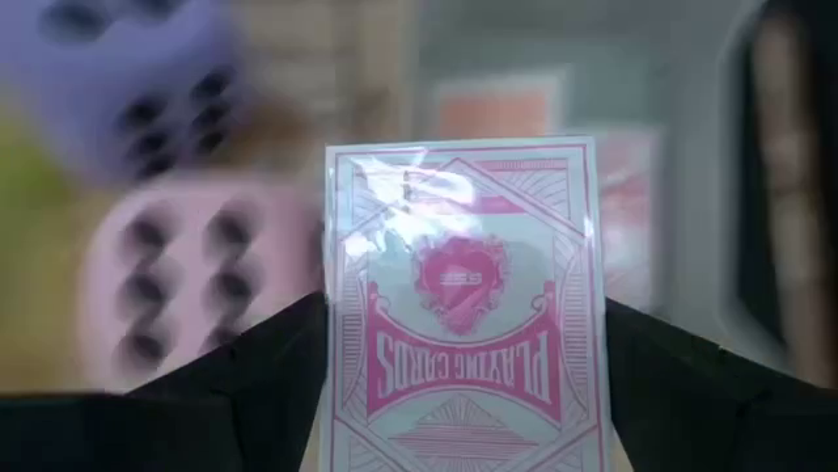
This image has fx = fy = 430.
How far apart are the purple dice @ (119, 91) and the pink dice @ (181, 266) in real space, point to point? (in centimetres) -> 6.5 cm
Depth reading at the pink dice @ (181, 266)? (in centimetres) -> 14.7 cm
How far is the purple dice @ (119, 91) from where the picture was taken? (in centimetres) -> 14.8 cm
